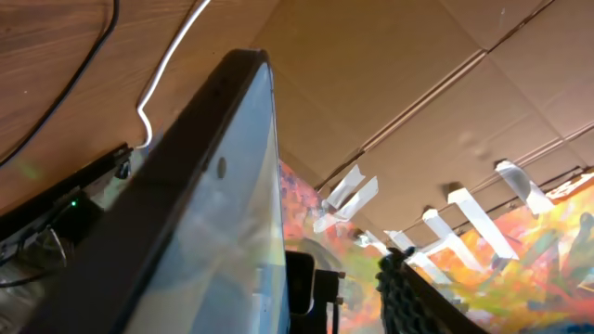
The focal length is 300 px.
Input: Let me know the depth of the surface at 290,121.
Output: 89.5 centimetres.
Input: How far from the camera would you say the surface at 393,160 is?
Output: 88.0 centimetres.
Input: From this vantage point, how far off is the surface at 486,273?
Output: 100.6 centimetres.
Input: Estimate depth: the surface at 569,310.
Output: 98.7 centimetres.
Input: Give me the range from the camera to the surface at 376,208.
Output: 98.5 centimetres.
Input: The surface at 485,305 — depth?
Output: 107.6 centimetres.
